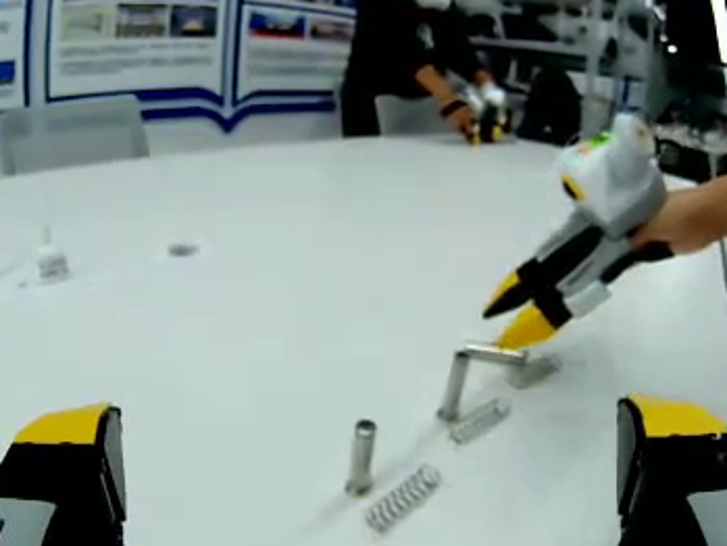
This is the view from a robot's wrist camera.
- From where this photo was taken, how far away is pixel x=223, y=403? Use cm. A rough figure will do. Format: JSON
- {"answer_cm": 31}
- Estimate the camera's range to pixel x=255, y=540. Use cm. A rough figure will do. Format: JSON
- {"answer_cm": 21}
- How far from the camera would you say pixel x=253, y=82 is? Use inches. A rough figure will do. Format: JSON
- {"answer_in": 88}
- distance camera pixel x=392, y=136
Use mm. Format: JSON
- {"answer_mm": 1506}
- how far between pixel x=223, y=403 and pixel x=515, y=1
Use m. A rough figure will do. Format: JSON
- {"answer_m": 3.92}
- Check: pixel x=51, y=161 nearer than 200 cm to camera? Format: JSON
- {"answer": true}
